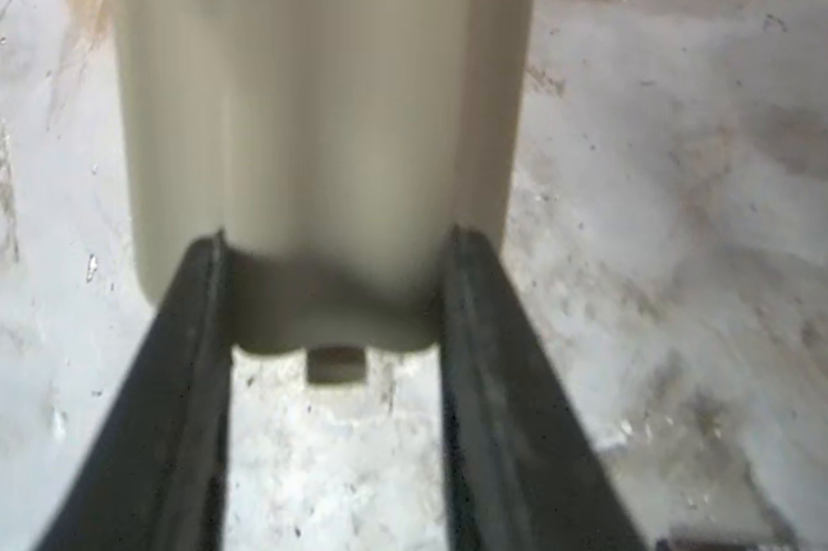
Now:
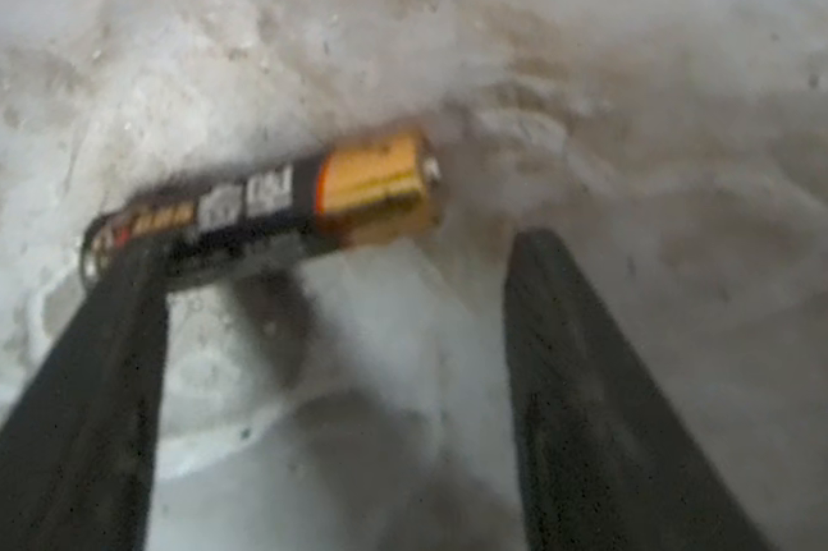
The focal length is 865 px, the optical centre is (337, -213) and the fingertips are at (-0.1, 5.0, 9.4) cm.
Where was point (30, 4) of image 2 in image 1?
[622, 238]
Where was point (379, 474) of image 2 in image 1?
out of view
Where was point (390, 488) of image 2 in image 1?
out of view
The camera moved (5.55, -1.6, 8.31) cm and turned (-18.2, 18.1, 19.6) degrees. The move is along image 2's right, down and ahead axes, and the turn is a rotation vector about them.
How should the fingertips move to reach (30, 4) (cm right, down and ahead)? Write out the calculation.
Match in image 1: (622, 238)
Lens distortion: small
Without the rotation = (622, 238) rotated by (18.2, -18.1, -19.6) degrees = (401, -143)
Disparity in x = 401 - 30 = 371 px
Pixels from centre = 401 - 337 = 64 px
Depth = (focal length * move right - pixels from centre * move ahead) / disparity = (865 * 5.55 - 64 * 8.31) / 371 = (4800.75 - 531.84) / 371 = 4268.91 / 371 = 11.5 cm
Right of the camera: about -4.1 cm
Down from the camera: about 2.7 cm
From the fingertips = (right, down, depth) - fingertips = (-4.1, 2.7, 11.5) - (-0.1, 5.0, 9.4) = (-4.0, -2.3, 2.1) cm
Between the fingers? no
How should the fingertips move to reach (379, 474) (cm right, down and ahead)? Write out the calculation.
Match in image 1: out of view, so can't triangulate
Depth by eye: about 10.0 cm
Right of the camera: about 0.5 cm
Down from the camera: about 7.4 cm
From the fingertips = (right, down, depth) - fingertips = (0.5, 7.4, 10.0) - (-0.1, 5.0, 9.4) = (0.6, 2.4, 0.6) cm
Between the fingers? no
